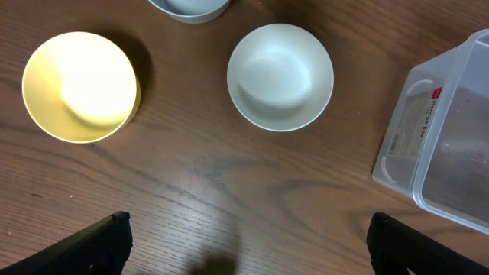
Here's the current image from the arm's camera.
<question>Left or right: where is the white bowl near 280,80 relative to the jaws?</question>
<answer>right</answer>
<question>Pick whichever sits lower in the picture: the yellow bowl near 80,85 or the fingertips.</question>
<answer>The fingertips are lower in the picture.</answer>
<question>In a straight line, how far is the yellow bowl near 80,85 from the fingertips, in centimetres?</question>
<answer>30.8 cm away.</answer>
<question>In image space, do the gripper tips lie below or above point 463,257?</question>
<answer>The gripper tips appear above point 463,257 in the picture.</answer>
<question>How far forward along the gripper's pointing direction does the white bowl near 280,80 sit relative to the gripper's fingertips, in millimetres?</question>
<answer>249 mm or so.</answer>
